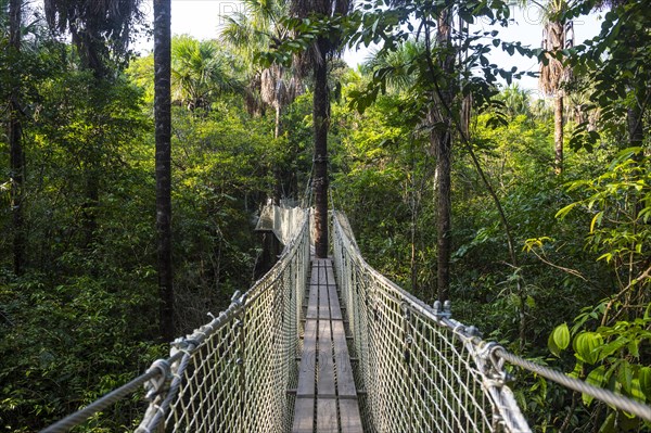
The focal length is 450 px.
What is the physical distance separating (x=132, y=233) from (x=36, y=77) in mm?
2303

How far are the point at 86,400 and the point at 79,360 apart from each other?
47 cm

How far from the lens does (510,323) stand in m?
3.73

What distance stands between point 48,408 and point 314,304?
2.52m

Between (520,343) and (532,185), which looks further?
(532,185)

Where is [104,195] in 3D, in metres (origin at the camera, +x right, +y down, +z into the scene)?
(-3.27, -0.31, 6.72)

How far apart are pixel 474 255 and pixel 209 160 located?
617 cm

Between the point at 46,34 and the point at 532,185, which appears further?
the point at 46,34

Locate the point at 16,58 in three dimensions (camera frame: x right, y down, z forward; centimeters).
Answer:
(-372, -191, 547)

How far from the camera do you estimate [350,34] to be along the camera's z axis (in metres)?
1.98

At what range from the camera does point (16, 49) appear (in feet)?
18.8

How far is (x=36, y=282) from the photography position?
17.4ft

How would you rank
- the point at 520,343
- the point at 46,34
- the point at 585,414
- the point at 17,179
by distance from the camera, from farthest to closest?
the point at 46,34 > the point at 17,179 > the point at 585,414 > the point at 520,343

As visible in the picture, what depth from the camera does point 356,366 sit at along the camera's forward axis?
3.69 m

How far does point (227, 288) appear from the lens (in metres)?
9.12

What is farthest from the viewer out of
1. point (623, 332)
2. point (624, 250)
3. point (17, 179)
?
point (17, 179)

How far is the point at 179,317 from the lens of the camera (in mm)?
7344

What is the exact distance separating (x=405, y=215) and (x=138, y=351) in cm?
621

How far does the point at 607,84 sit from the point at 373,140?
7.25 metres

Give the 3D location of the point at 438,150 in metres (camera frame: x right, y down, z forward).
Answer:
(1.38, -0.81, 5.53)

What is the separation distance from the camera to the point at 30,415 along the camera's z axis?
14.1ft

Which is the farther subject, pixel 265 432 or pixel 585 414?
pixel 585 414

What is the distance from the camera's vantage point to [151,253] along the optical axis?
264 inches
